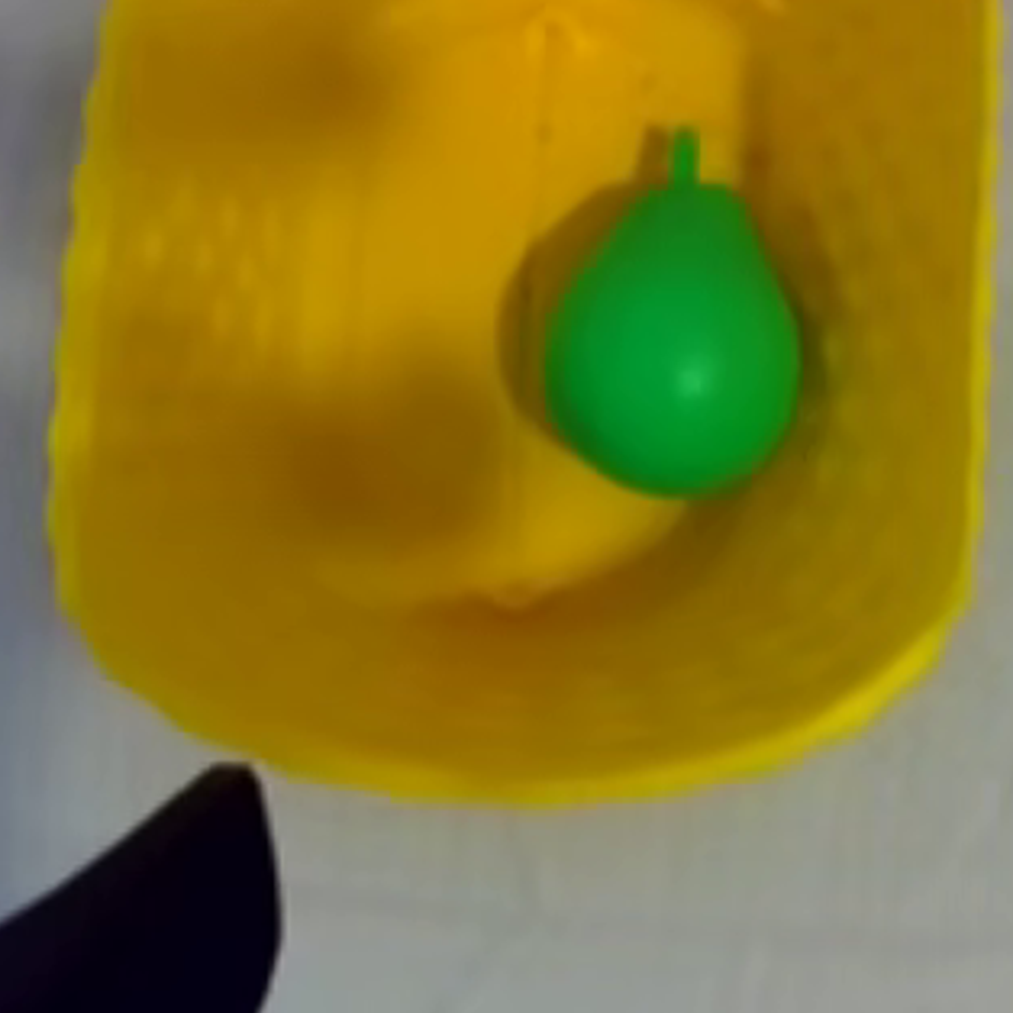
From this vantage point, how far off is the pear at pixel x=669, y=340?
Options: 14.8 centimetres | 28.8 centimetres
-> 28.8 centimetres
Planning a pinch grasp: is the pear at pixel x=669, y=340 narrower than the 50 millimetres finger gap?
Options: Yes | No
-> No
